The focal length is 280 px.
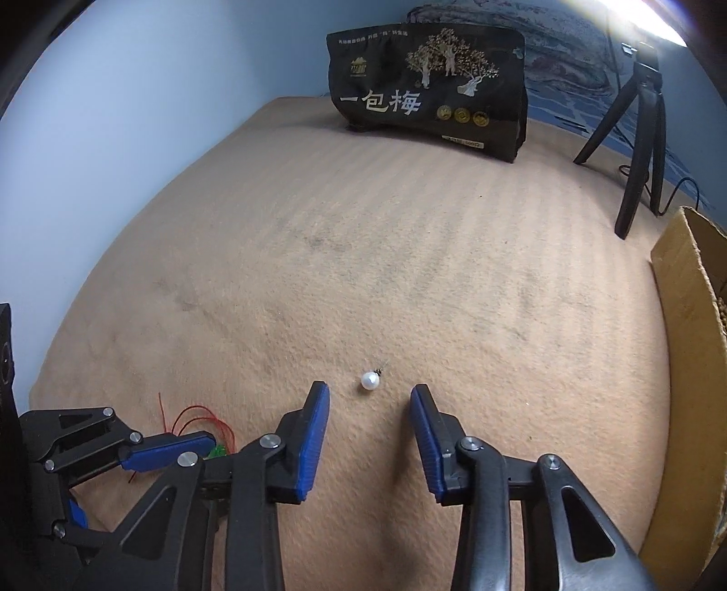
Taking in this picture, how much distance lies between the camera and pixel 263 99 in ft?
1.40

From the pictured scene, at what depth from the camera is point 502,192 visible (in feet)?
0.66

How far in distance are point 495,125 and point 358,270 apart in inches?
8.14

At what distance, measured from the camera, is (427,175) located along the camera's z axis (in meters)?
0.23

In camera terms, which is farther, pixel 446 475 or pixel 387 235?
pixel 387 235

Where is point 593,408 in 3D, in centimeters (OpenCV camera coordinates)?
(12.1, 4.9, 10.6)

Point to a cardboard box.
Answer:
[695, 346]

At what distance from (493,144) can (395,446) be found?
11.20 inches

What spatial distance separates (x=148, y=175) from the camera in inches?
12.31

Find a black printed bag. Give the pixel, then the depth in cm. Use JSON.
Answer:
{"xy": [432, 96], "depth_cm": 21.9}

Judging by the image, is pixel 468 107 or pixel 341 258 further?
pixel 468 107

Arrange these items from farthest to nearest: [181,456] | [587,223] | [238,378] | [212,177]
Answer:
[212,177], [587,223], [238,378], [181,456]

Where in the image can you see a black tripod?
[636,150]

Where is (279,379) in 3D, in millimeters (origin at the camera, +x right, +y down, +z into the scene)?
(-47, 35, 146)

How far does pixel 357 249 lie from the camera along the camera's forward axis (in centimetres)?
18.7

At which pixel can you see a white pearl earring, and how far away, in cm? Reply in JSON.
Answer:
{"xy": [369, 380], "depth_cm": 13.3}

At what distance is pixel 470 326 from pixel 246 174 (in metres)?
0.31

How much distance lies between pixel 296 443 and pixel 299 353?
78 mm

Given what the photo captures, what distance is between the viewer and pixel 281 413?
135 millimetres

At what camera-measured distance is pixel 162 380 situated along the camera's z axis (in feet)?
0.52

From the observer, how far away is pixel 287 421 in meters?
0.09
